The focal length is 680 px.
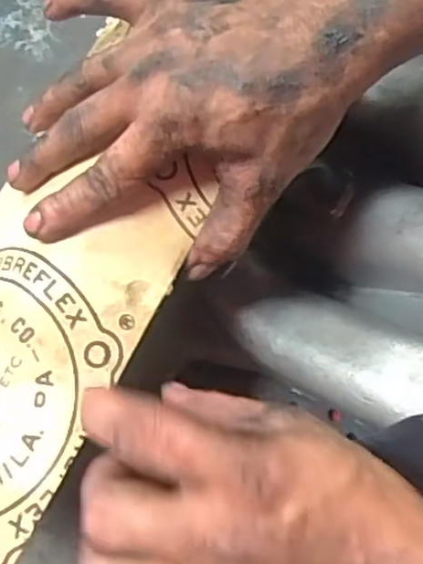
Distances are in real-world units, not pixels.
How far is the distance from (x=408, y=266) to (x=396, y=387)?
74mm

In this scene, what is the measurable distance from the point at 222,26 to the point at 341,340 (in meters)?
0.172

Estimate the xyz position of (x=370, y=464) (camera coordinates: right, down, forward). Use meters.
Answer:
(0.059, 0.067, 0.266)

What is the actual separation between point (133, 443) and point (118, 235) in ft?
0.338

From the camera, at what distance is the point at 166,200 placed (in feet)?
1.024

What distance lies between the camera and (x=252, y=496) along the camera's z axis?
239 millimetres

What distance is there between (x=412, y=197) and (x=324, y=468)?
188 millimetres

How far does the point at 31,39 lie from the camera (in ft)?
1.976

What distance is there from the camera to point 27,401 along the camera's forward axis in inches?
11.86

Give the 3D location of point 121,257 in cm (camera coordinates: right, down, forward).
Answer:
(-4.1, -1.2, 30.9)

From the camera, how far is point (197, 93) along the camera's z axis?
10.61 inches

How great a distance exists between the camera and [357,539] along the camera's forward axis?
252 mm

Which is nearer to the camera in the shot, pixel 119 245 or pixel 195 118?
pixel 195 118

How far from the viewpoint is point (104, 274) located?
0.307 m

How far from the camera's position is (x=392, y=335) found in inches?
13.89

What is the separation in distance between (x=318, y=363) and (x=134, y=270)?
115 millimetres

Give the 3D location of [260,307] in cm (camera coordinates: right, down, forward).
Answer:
(2.8, 1.3, 39.5)

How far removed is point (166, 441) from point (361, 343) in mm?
146

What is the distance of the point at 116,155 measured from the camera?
28.4 cm
